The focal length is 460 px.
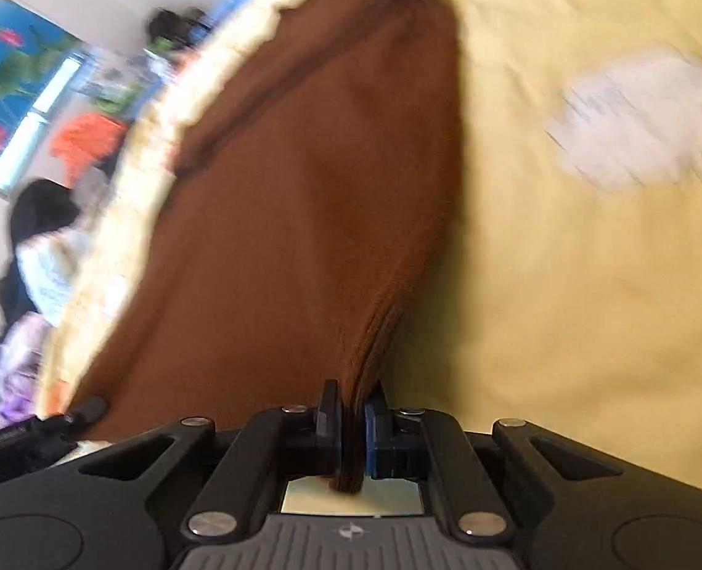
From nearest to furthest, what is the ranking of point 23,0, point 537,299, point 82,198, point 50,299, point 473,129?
1. point 537,299
2. point 473,129
3. point 50,299
4. point 82,198
5. point 23,0

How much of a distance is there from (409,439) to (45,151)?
9.147 feet

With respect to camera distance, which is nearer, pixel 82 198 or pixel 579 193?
pixel 579 193

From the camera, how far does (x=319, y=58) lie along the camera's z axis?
1.093ft

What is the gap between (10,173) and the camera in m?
1.951

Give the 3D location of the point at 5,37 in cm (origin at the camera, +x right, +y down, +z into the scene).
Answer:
(-210.2, -150.6, 190.3)

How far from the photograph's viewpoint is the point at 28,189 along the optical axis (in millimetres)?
1022

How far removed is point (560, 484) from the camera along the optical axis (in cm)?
6.3

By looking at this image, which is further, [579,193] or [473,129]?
[473,129]

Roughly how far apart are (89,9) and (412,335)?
11.146ft

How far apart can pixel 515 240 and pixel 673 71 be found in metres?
0.096

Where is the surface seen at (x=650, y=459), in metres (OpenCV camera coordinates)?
(0.085, 0.049, 0.104)

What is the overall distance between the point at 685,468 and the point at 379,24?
314 mm

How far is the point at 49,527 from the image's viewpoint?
0.047 m

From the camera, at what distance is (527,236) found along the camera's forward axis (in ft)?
0.539

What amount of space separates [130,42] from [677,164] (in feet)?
11.025

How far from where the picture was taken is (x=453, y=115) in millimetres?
215

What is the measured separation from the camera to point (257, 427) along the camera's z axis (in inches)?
3.55

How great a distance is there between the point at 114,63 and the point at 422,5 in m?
2.780

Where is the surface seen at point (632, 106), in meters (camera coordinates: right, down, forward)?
(0.108, -0.068, 0.143)

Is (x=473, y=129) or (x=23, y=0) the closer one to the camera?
(x=473, y=129)

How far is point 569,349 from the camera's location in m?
0.137

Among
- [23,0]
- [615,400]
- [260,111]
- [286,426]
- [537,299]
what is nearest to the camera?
[286,426]
